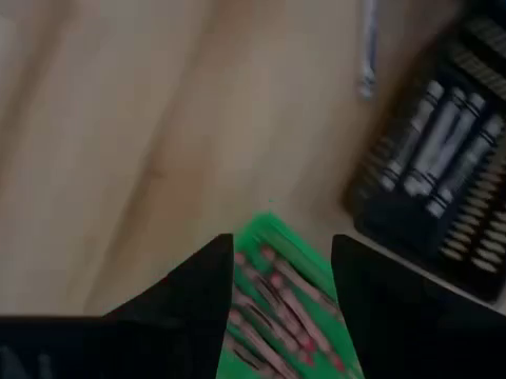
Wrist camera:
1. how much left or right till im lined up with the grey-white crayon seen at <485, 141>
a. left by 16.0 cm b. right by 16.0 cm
b. right by 16.0 cm
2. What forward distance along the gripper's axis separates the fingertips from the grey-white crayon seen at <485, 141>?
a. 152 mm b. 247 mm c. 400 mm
a. 152 mm
